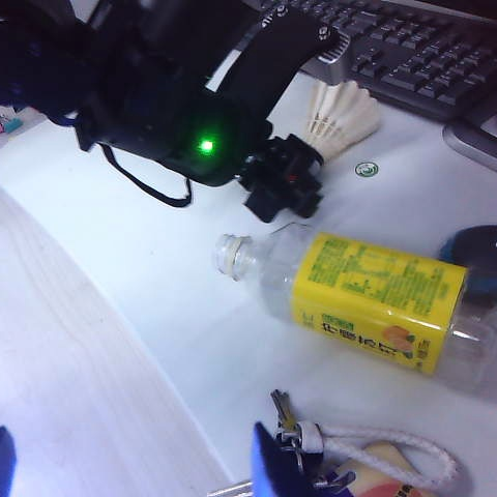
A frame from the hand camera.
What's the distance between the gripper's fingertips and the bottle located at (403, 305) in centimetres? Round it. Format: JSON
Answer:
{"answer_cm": 21}
